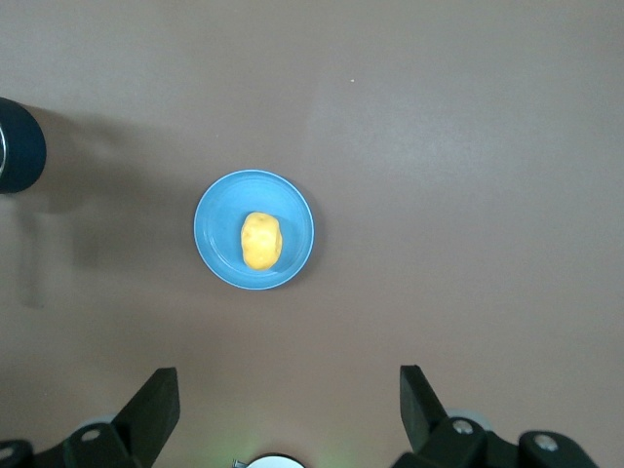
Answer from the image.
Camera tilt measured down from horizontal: 79 deg
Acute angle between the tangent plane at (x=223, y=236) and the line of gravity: 84 deg
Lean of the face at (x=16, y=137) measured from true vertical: 5 deg
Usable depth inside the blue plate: 0.014 metres
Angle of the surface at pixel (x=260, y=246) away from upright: 87 deg
